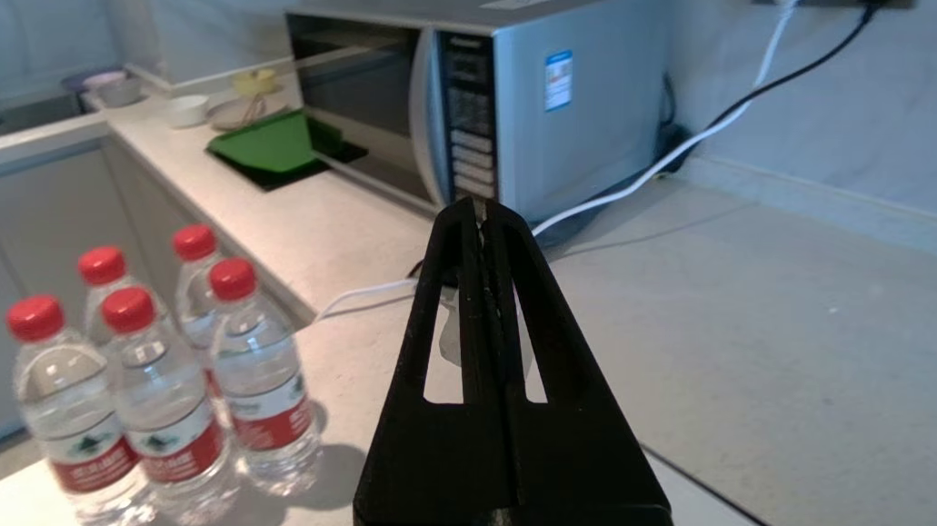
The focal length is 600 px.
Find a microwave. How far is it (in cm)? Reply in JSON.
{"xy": [482, 76], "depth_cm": 63.3}
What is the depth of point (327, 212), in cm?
87.0
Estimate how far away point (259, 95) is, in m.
1.314
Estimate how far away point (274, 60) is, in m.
1.535
